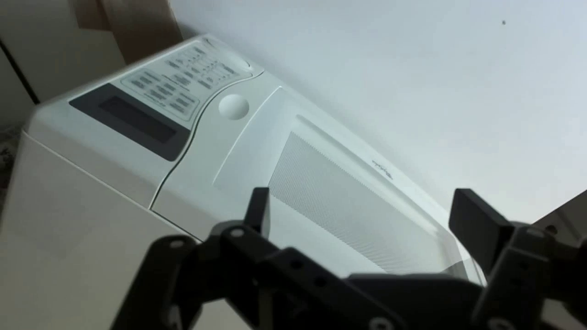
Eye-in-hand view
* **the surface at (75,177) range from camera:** 251 mm
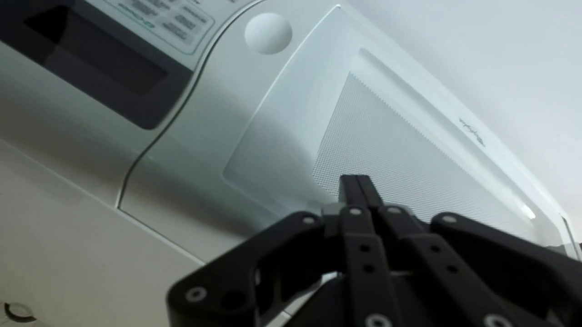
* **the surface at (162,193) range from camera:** 154 mm
